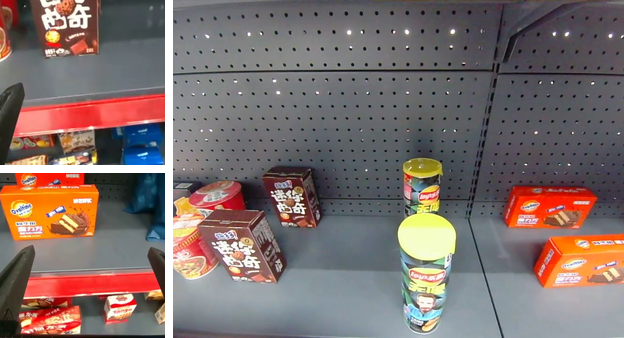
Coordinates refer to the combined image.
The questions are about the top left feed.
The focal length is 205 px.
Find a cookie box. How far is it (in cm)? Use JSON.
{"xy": [65, 19], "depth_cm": 28.8}
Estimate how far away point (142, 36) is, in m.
0.367
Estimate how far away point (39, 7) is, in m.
0.273
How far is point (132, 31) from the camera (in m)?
0.380
